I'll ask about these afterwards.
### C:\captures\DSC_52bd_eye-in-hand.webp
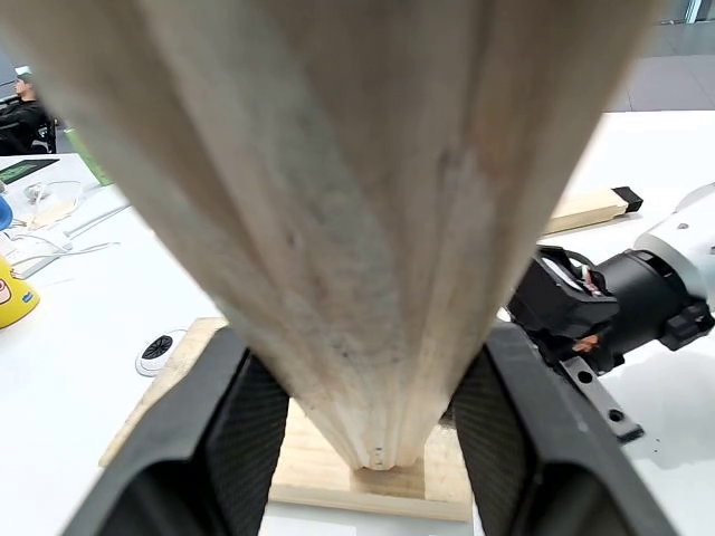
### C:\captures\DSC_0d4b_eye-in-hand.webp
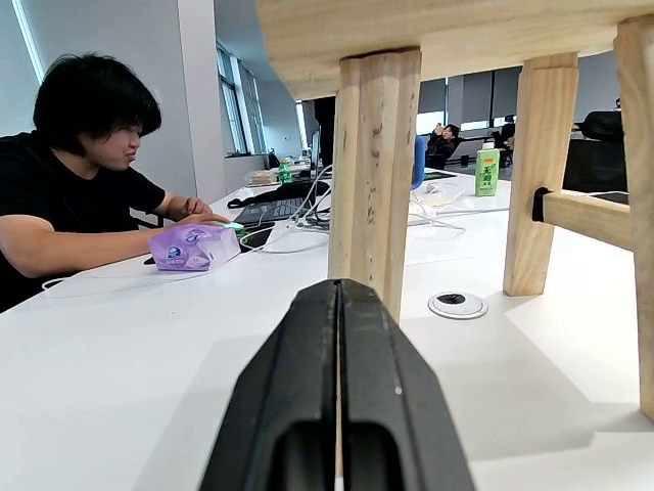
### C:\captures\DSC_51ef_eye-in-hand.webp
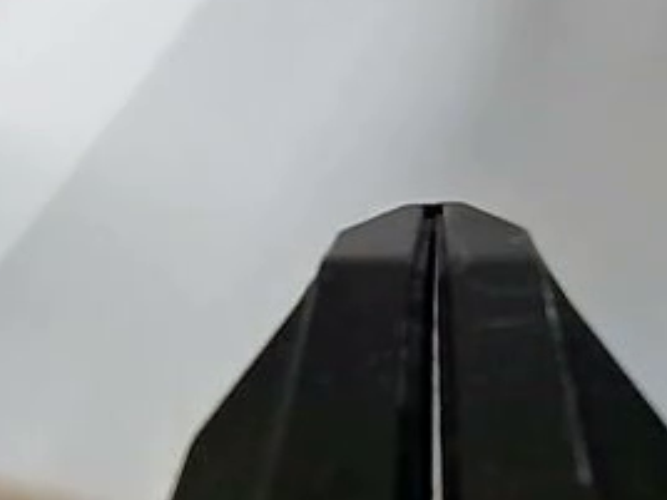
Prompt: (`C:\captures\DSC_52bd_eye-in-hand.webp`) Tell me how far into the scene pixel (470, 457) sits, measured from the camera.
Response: 7.2 centimeters

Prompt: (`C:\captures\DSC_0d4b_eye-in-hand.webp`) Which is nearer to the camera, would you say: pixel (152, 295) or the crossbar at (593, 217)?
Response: The crossbar at (593, 217)

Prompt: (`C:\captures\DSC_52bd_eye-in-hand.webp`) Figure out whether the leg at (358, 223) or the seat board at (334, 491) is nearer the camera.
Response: The leg

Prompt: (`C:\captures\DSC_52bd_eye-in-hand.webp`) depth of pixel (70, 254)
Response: 44.5 centimeters

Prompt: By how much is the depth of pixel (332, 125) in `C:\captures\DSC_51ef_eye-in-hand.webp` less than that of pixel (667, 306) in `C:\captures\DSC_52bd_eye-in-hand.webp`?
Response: 3.9 centimeters

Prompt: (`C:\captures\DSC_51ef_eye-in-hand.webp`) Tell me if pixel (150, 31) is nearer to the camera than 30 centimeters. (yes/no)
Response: Yes

